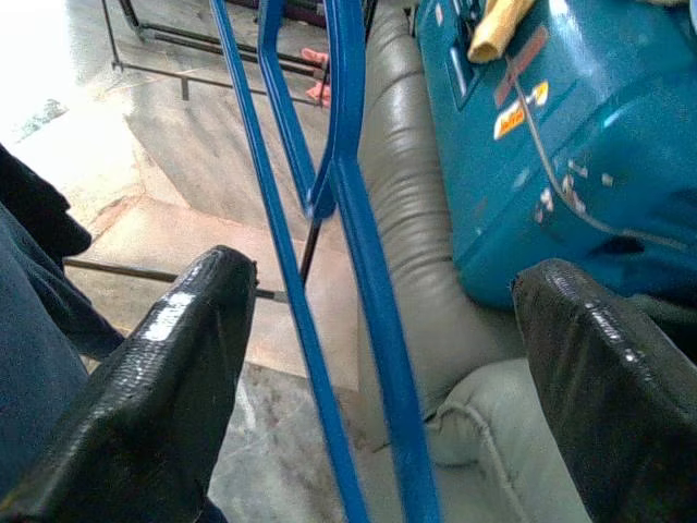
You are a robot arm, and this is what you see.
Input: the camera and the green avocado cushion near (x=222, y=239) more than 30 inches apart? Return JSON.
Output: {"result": null}
